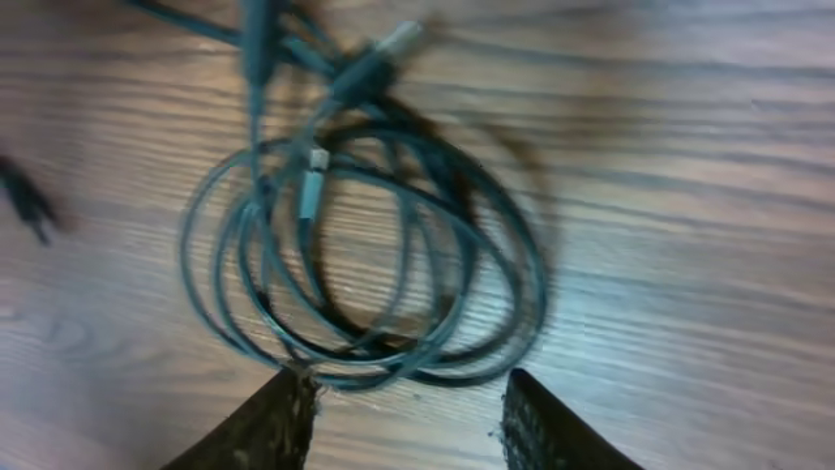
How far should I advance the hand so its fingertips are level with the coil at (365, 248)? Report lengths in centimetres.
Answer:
Around 8 centimetres.
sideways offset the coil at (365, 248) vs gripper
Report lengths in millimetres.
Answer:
Left: 19 millimetres.
